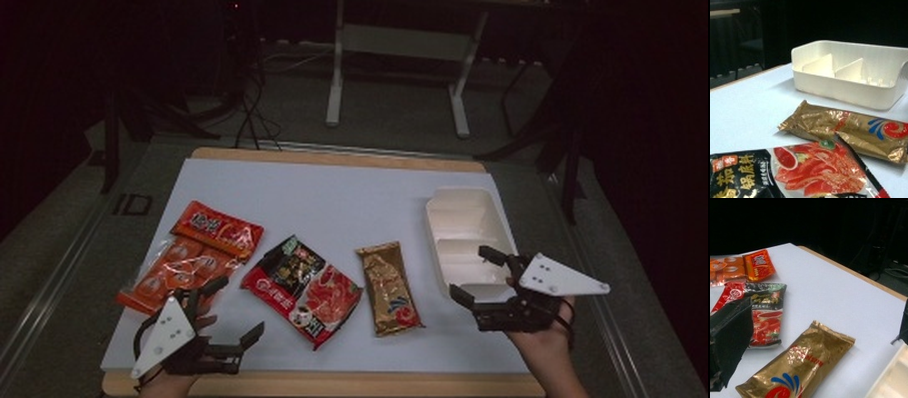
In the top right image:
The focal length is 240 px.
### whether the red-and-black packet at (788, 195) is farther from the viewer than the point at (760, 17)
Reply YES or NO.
NO

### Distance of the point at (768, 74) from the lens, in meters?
0.682 m

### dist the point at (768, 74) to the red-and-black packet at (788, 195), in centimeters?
48.1 cm

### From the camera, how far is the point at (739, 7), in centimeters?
140.2 cm

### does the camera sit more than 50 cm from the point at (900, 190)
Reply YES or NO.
NO

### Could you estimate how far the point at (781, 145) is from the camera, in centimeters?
36.8 cm

